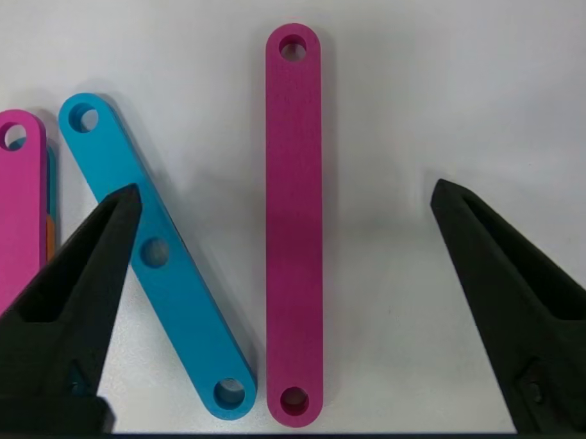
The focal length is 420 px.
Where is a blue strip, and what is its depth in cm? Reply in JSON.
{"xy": [209, 354], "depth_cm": 13.1}
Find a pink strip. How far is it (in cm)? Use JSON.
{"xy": [292, 75], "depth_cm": 13.3}
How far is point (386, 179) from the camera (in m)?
0.14
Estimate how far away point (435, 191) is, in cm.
12.6
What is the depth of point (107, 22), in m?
0.14
